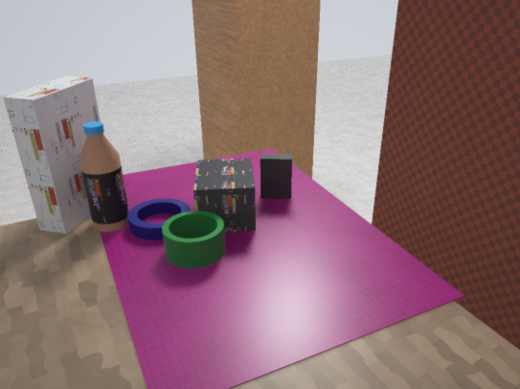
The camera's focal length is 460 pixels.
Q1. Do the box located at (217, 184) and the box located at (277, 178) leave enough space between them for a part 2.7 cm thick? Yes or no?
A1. no

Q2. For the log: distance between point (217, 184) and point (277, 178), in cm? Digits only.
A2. 15.6

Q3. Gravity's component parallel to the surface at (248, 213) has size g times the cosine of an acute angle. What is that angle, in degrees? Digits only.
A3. 0

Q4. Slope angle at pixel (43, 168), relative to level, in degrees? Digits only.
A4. 90

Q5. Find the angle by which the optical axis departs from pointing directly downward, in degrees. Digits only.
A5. 63

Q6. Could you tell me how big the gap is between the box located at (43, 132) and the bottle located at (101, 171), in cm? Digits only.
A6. 2.0

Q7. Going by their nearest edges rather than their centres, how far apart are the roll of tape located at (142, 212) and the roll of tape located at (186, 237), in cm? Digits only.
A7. 1.2

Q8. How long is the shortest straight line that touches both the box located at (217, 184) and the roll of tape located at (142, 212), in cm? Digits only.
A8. 1.2

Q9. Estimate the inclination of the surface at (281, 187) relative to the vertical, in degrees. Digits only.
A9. 0

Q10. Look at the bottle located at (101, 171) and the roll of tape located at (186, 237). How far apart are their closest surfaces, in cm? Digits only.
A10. 10.7

